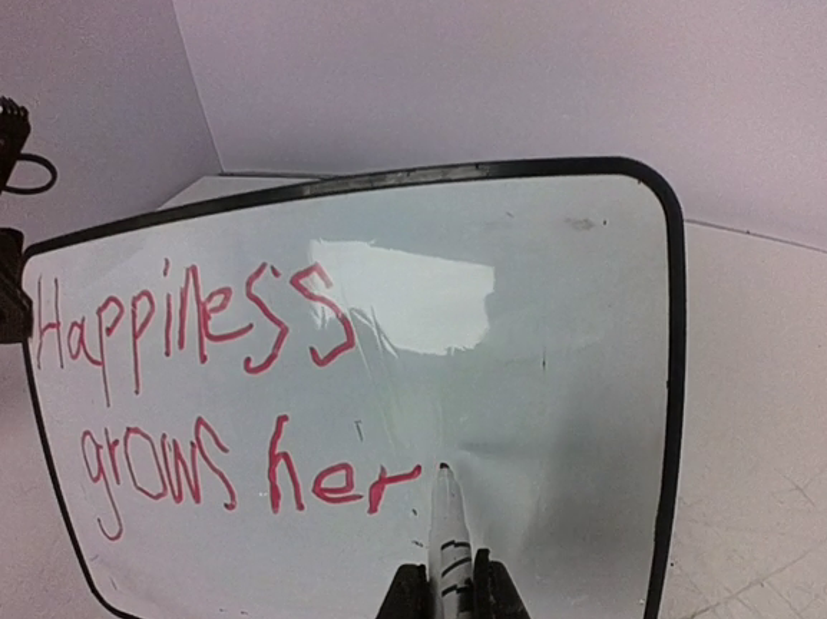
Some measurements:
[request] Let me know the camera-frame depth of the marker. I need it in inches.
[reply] Along the camera's viewing axis, the marker is 4 inches out.
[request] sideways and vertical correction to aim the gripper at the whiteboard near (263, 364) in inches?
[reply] Lining the jaws up with the whiteboard requires a translation of 3 inches to the left and 0 inches up.
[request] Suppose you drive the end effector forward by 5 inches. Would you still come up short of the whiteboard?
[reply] No.
